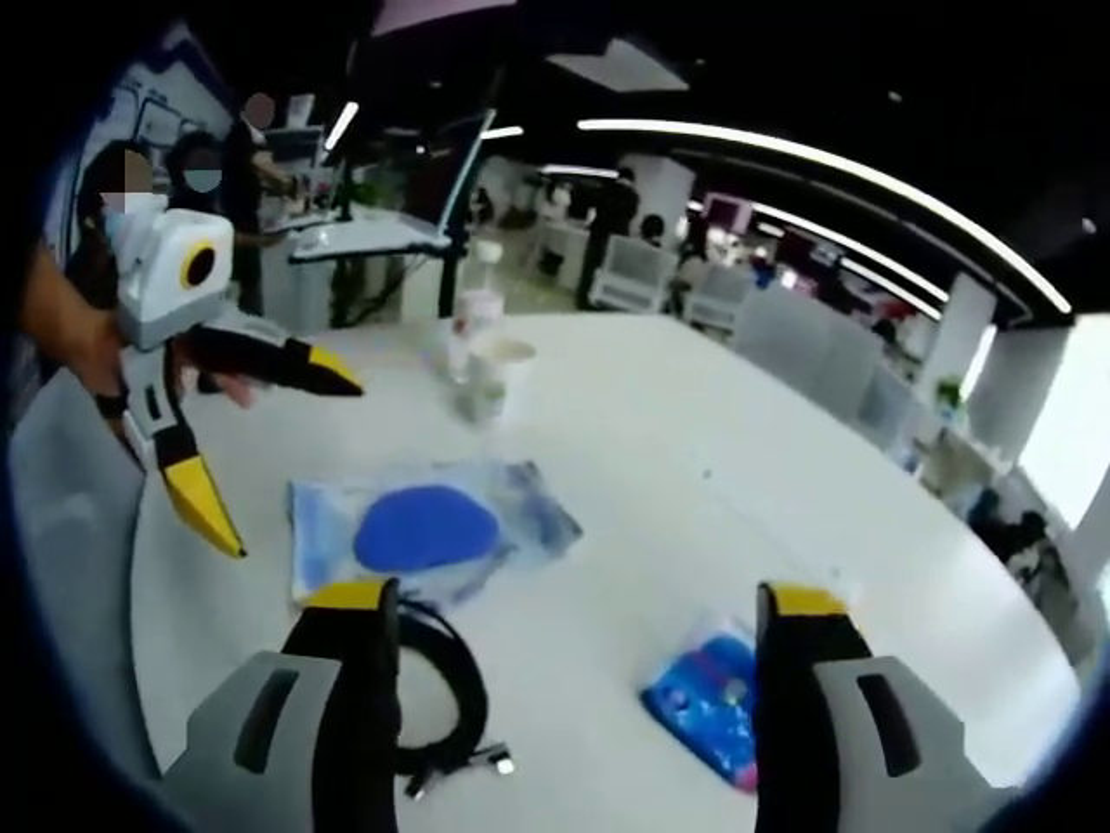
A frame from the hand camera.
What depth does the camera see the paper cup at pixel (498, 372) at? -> 0.356 m
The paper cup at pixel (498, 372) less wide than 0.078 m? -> yes
